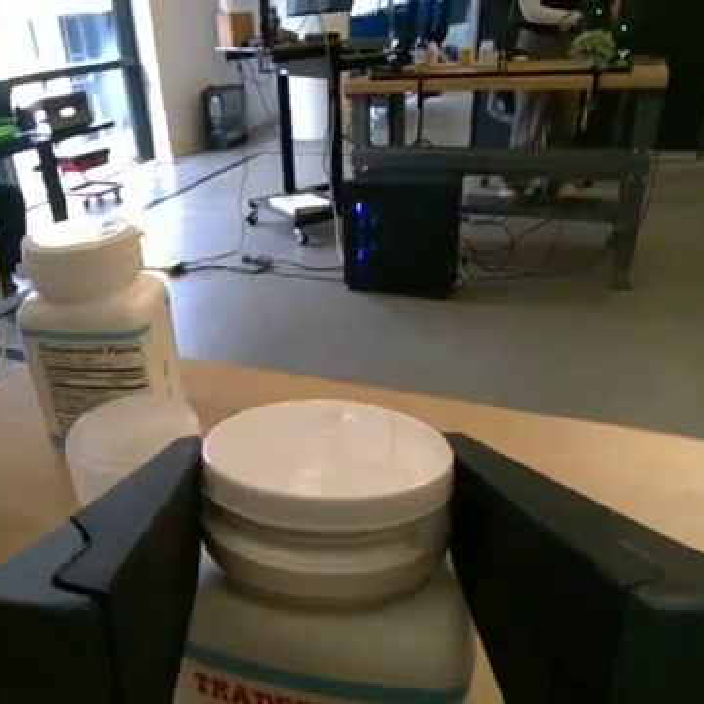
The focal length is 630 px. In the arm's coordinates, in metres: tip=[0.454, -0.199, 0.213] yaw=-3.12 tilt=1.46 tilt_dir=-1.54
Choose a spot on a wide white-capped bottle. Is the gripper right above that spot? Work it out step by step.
Wide white-capped bottle: pixel (321, 528)
Where the gripper would land: (331, 459)
Error right in the image ≈ -0.004 m
Error up in the image ≈ -0.025 m
Image right, in the arm's axes = (cos(yaw), sin(yaw)) = (cos(-3.12), sin(-3.12)) = (-1.000, -0.022)
Image up, in the arm's axes = (-sin(yaw), cos(yaw)) = (0.022, -1.000)
Move = error right × image right + error up × image up = -0.004 × (-1.000, -0.022) + (-0.025) × (0.022, -1.000) = (0.003, 0.025) m
Goal = tip + move = (0.454, -0.199) + (0.003, 0.025) = (0.457, -0.174) m
Distance to move = √(0.003² + 0.025²) = 0.025 m
Lined up (within 0.02 m)? 0.025 ≥ 0.02, so no
